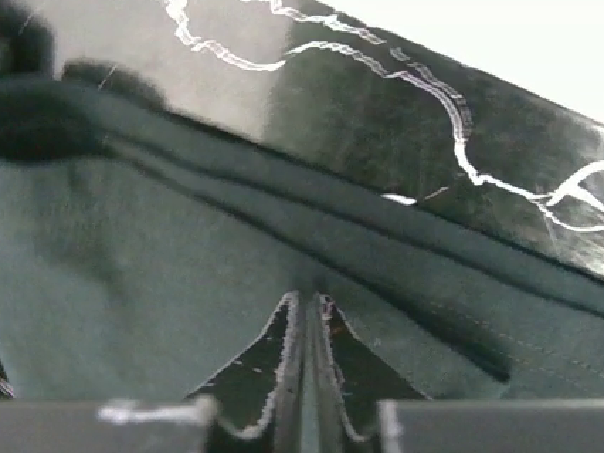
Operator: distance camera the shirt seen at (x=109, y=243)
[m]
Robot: 0.165 m
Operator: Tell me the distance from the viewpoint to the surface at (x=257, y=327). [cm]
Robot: 15.8 cm
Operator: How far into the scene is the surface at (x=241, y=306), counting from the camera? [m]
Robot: 0.157 m
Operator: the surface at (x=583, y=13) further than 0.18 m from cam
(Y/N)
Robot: N
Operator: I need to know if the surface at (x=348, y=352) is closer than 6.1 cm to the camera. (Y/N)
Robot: N
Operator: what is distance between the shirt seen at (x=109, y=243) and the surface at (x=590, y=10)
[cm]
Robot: 13.5 cm
